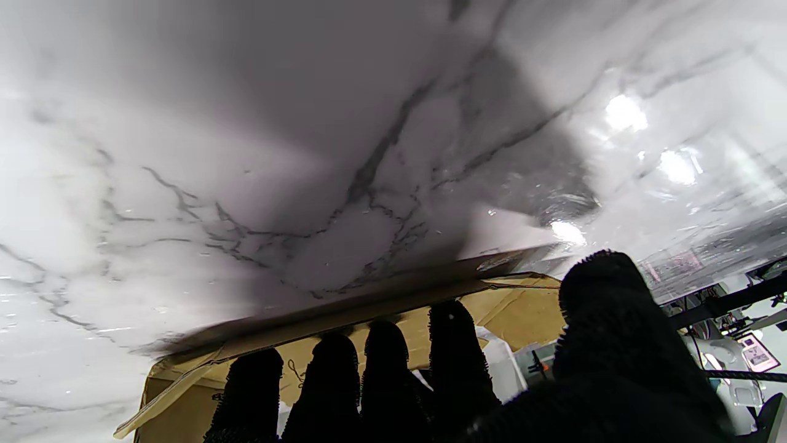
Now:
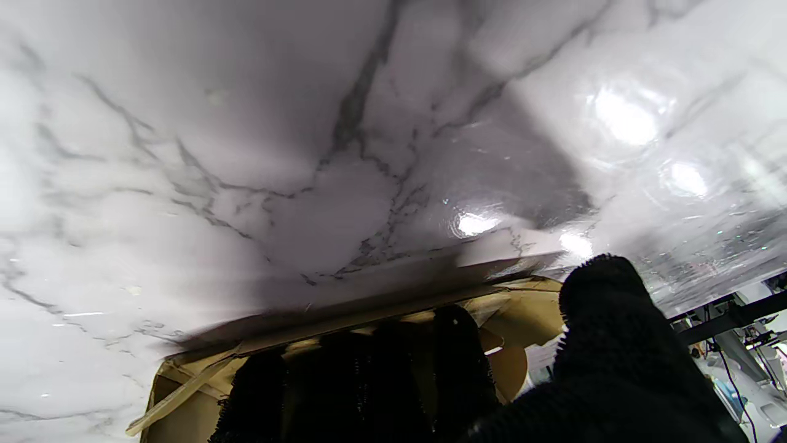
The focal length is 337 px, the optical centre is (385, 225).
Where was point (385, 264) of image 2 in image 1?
[384, 280]
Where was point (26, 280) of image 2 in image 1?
[70, 307]
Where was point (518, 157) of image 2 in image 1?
[506, 198]
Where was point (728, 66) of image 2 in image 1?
[693, 125]
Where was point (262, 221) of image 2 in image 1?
[280, 255]
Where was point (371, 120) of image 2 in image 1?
[380, 181]
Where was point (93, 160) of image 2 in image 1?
[143, 221]
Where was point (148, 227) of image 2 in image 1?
[182, 264]
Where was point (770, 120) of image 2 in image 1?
[734, 159]
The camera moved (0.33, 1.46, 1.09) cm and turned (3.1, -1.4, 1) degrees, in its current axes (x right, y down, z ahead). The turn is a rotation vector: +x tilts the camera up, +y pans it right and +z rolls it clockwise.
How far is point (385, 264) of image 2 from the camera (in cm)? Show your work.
Match in image 1: (384, 280)
Lens distortion: small
Without the rotation = (384, 280) rotated by (-3.1, 1.4, -1) degrees = (393, 299)
Disparity in y = 299 − 264 = 35 px
Pixels from centre = 299 − 225 = 74 px
Depth = (focal length × move down − pixels from centre × move ahead) ÷ disparity = (337 × 1.46 − 74 × 1.09) ÷ 35 = (492.02 − 80.66) ÷ 35 = 411.36 ÷ 35 = 11.8 cm
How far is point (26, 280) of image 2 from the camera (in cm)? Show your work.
Match in image 1: (70, 307)
Lens distortion: too large to triangulate
Depth by eye ≈ 7.6 cm
